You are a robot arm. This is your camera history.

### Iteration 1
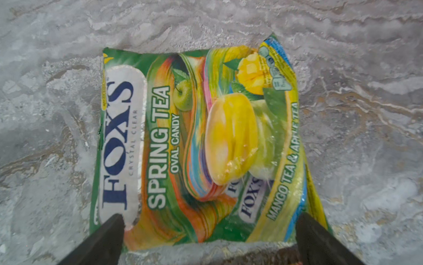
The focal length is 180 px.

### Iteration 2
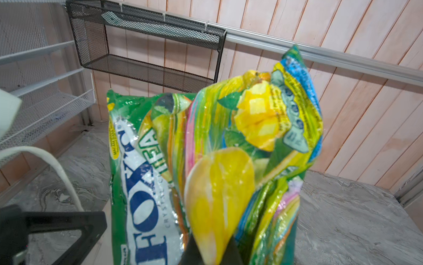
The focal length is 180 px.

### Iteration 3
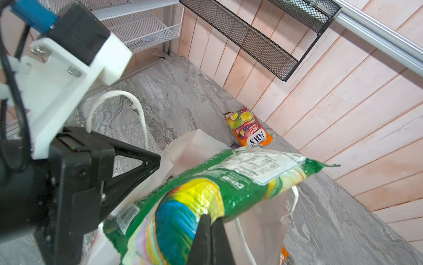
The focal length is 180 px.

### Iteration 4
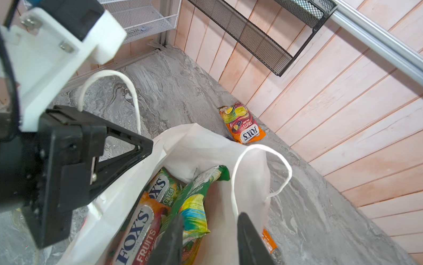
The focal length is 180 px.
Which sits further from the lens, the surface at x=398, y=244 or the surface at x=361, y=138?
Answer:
the surface at x=398, y=244
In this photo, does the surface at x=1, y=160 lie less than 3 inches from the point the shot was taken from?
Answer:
no
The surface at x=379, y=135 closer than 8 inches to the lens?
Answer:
no
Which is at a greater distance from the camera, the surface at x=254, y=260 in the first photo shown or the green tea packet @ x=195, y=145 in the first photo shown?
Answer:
the surface at x=254, y=260 in the first photo shown
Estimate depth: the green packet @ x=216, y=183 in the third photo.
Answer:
4.2 inches
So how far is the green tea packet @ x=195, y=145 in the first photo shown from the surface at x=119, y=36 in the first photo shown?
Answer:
4.9 inches
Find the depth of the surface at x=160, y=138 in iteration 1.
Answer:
4.2 inches
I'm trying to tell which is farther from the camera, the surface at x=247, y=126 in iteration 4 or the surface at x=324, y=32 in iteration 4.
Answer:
the surface at x=247, y=126 in iteration 4
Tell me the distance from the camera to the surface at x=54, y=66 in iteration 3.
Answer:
4.3 inches
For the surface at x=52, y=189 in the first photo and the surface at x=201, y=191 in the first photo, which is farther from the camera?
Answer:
the surface at x=52, y=189 in the first photo
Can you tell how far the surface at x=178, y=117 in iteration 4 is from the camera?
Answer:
21.9 inches
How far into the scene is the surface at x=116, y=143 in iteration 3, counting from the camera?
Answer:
5.7 inches
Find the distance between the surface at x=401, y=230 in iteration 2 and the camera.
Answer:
21.8 inches
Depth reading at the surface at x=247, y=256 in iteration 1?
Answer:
5.1 inches
